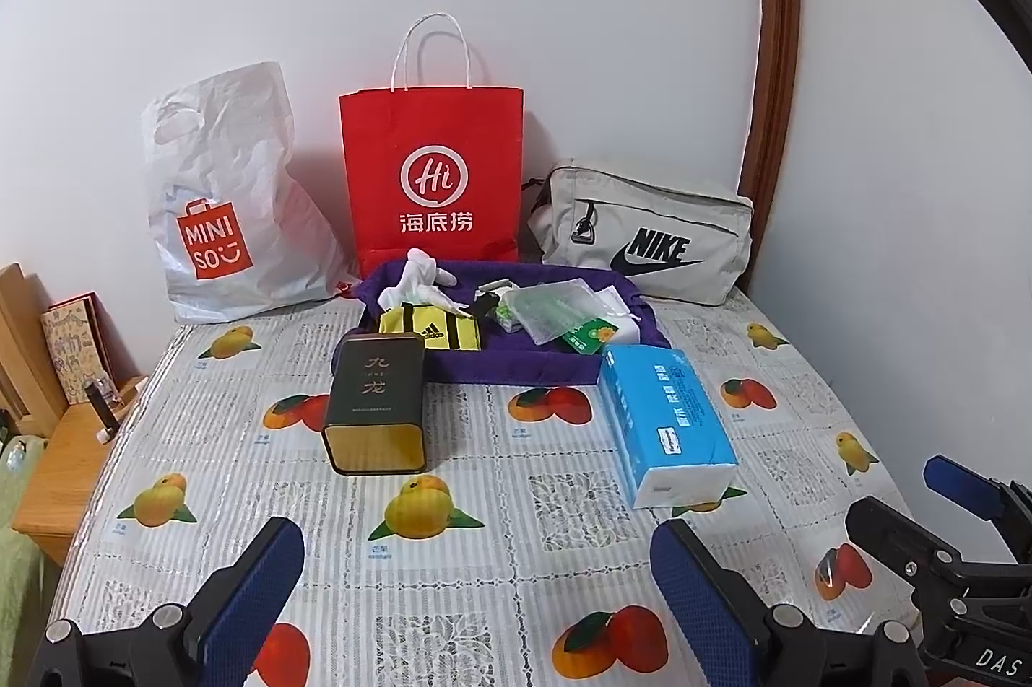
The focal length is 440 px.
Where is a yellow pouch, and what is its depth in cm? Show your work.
Location: (446, 332)
Endpoints: (384, 313), (480, 341)
Size in the image = √((480 − 384)² + (341 − 313)²) = 100 px
True size ≈ 11.0 cm
Distance = focal length × true size / size in the image = 440 × 11.0 / 100 = 48.4 cm
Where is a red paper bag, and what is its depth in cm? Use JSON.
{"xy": [430, 156], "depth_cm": 49.3}
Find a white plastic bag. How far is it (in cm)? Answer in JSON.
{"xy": [245, 244], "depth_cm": 44.6}
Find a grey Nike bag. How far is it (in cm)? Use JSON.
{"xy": [666, 231], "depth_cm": 55.9}
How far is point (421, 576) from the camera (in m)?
0.300
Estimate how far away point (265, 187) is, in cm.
41.6
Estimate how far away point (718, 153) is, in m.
0.647
